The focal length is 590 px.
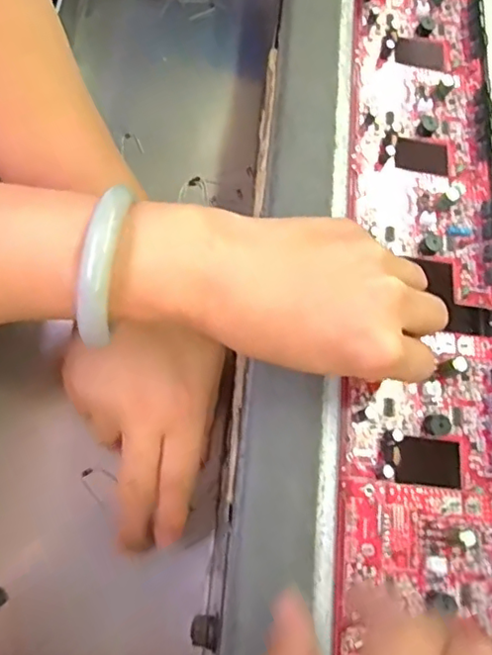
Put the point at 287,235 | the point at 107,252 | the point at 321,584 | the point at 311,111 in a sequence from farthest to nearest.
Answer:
the point at 311,111 → the point at 321,584 → the point at 287,235 → the point at 107,252

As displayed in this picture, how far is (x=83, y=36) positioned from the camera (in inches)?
16.87

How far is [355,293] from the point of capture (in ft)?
0.835

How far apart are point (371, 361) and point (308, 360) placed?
0.027 m

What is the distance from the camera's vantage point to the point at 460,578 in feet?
1.046

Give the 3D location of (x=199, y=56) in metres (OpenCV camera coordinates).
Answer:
(-0.036, -0.210, 0.435)

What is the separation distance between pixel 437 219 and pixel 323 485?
6.85 inches

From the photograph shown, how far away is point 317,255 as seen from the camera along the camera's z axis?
258mm

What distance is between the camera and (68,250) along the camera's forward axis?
249 millimetres

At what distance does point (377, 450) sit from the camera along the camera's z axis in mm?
328

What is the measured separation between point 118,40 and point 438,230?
0.921 ft

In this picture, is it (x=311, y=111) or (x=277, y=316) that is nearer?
(x=277, y=316)

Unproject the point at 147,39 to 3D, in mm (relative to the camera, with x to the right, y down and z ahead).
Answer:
(-77, -225, 435)

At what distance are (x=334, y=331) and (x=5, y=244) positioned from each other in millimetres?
141

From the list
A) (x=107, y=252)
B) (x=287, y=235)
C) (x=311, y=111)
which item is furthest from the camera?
(x=311, y=111)

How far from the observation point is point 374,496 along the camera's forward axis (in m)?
0.321

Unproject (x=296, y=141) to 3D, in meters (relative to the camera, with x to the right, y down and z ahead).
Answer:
(0.031, -0.117, 0.358)

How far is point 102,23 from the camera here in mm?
434

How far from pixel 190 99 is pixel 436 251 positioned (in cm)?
21.1

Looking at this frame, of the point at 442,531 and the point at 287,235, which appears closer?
the point at 287,235

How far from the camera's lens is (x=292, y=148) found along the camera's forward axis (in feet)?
1.168

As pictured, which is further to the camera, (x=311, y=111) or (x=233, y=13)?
(x=233, y=13)

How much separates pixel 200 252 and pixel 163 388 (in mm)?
84
